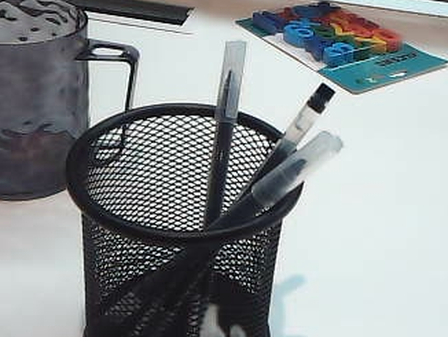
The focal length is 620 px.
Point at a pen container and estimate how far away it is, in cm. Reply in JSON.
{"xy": [139, 167], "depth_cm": 27.7}
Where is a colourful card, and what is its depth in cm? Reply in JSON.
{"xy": [346, 47], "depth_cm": 58.6}
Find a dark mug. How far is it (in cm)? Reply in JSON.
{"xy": [17, 51], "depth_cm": 31.5}
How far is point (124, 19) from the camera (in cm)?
61.3
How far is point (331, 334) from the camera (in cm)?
29.8
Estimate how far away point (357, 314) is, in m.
0.312
